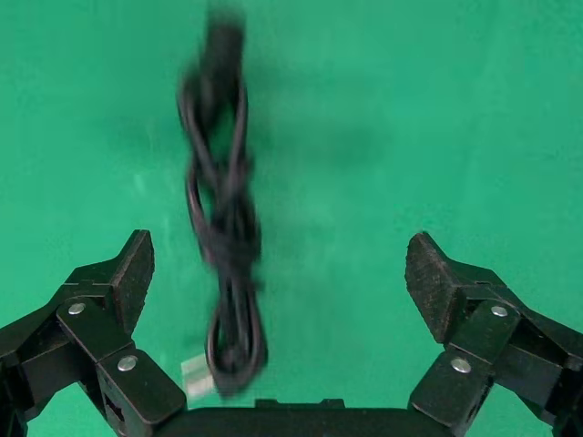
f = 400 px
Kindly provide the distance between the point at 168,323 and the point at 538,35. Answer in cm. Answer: 27.7 cm.
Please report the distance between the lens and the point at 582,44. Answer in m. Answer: 0.238 m.
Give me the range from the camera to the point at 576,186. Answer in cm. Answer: 25.7 cm.
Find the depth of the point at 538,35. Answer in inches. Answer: 9.2 in.
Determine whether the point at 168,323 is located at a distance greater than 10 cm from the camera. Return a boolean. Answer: True
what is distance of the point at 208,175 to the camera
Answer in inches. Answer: 7.9 in.
